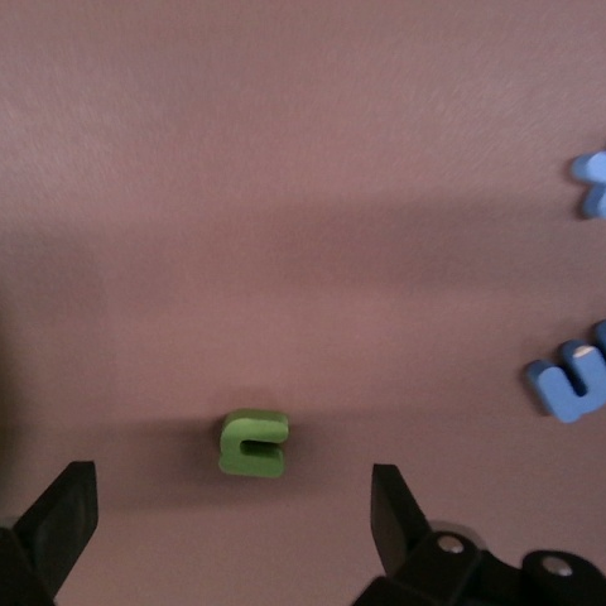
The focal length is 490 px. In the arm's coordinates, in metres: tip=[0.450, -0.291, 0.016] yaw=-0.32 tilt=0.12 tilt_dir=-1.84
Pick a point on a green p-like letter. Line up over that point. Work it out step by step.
Green p-like letter: pixel (253, 432)
Going straight down, the gripper lands at: (235, 470)
Error right in the picture: about 0.006 m
Error up in the picture: about 0.016 m
Picture right, in the arm's axes = (cos(yaw), sin(yaw)) = (cos(-0.32), sin(-0.32)) = (0.949, -0.315)
Picture up, in the arm's axes = (-sin(yaw), cos(yaw)) = (0.315, 0.949)
Move = error right * picture right + error up * picture up = 0.006 * (0.949, -0.315) + 0.016 * (0.315, 0.949) = (0.011, 0.013) m
Target = tip + move = (0.450, -0.291) + (0.011, 0.013) = (0.461, -0.278) m
Distance to move = sqrt(0.011^2 + 0.013^2) = 0.017 m
Lined up to begin with (within 0.02 m)? 0.017 < 0.02, so yes
